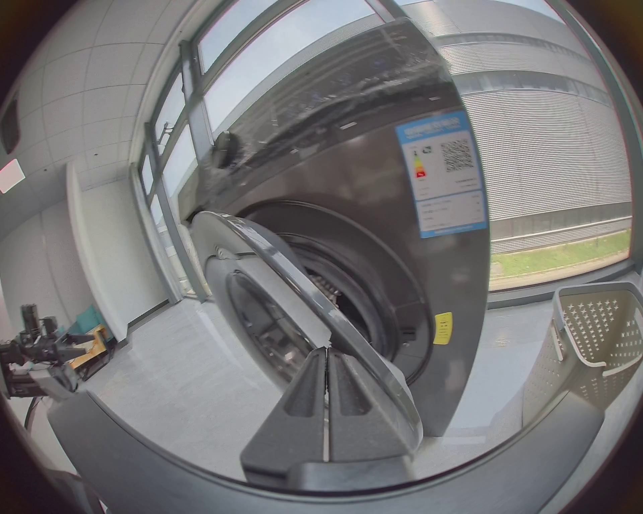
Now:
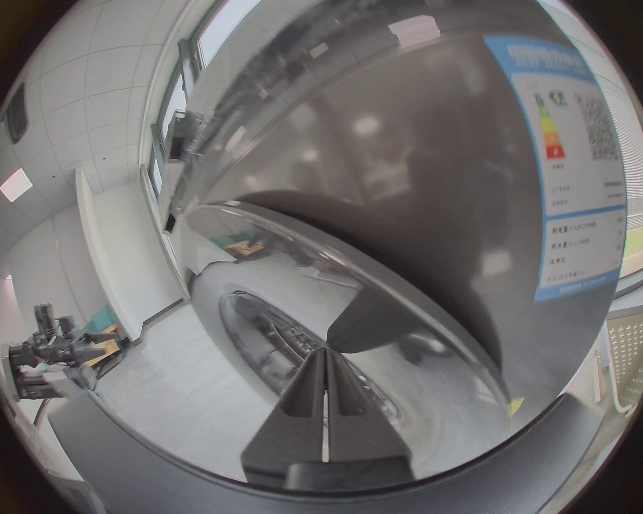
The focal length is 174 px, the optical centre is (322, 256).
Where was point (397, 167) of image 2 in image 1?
[370, 175]
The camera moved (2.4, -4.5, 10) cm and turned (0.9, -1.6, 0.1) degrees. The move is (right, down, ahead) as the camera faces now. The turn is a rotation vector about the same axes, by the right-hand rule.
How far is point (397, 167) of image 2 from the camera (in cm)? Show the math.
Same point in image 1: (370, 175)
Lens distortion: too large to triangulate
Estimated depth ~ 5.5 cm
